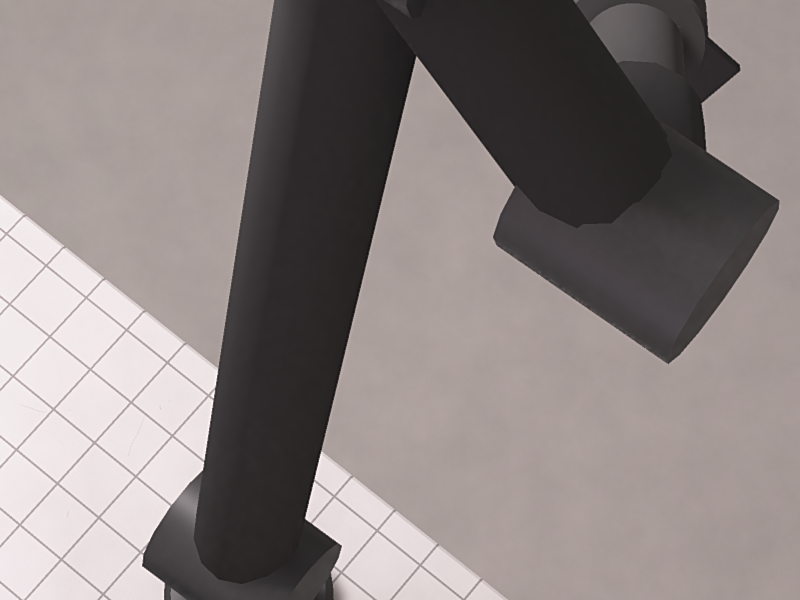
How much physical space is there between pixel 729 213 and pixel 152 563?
0.50 meters

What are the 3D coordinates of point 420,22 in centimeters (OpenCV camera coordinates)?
(0.7, -9.1, 82.0)

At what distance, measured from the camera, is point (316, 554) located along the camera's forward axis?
1.25m

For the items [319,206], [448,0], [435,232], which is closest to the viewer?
[448,0]

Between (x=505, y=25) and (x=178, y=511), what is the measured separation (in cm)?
50.2

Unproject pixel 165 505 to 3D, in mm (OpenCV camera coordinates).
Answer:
(-132, 116, 1404)

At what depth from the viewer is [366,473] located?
2.11 meters

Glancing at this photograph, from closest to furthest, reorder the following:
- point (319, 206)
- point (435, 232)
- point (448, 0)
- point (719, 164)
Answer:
point (448, 0) < point (719, 164) < point (319, 206) < point (435, 232)

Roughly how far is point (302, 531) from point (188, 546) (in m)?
0.06

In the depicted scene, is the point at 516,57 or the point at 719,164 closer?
the point at 516,57

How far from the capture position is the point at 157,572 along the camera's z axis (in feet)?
4.18

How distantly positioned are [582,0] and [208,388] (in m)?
0.51

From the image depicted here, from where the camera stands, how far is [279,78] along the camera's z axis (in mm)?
890

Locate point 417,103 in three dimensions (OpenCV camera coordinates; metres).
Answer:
(0.016, -0.176, 2.231)

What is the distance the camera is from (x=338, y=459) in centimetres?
211.3

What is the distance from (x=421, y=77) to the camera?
7.351 ft

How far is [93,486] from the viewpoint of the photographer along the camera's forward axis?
1.41 meters

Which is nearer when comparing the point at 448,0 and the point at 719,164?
the point at 448,0

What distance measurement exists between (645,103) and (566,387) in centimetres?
123.8

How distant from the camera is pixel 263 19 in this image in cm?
225.9

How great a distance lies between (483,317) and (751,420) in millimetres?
246

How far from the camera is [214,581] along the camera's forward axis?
4.111ft

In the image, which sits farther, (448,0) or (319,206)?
(319,206)
